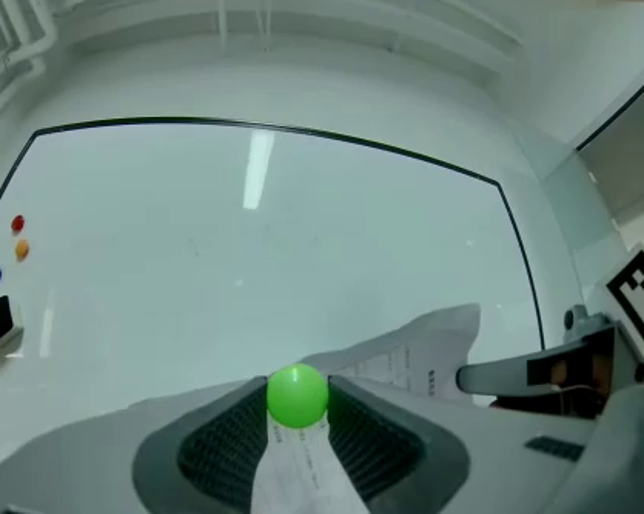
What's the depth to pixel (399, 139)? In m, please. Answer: 1.08
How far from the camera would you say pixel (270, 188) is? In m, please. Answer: 0.35
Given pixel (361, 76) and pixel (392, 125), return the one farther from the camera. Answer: pixel (361, 76)
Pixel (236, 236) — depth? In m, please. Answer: 0.31
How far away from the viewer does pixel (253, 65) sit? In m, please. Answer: 1.13
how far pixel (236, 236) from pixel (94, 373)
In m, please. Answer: 0.27
